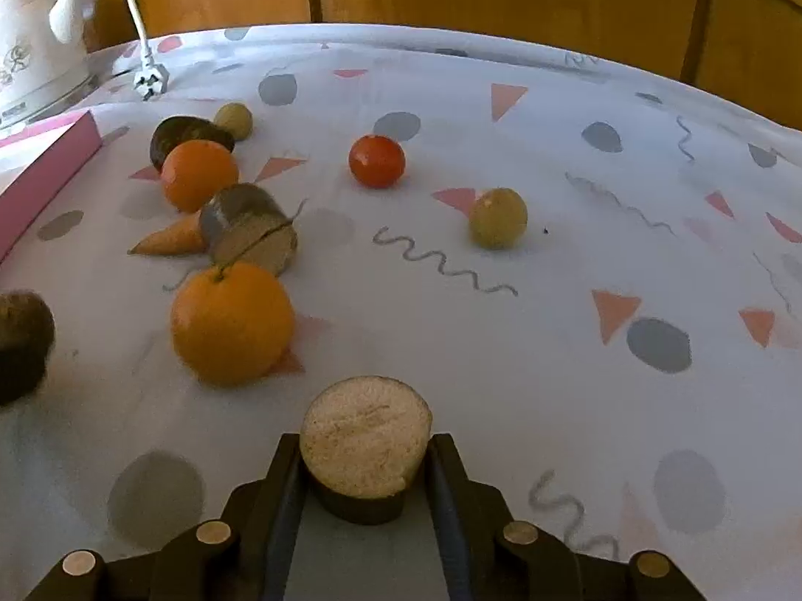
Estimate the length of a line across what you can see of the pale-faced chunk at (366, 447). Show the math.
Real size ≈ 3.1 cm
Edge pixels: (303, 420), (417, 469)
Apparent size = √((417 - 303)² + (469 - 420)²) = 124 px
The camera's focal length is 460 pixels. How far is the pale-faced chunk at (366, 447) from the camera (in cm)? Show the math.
Distance = focal length × real size / apparent size = 460 × 3.1 / 124 = 11.5 cm
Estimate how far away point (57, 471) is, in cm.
12.2
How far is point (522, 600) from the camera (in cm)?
6.4
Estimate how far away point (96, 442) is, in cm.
13.0
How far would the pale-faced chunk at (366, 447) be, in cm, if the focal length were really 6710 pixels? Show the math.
Distance = focal length × real size / apparent size = 6710 × 3.1 / 124 = 167.8 cm
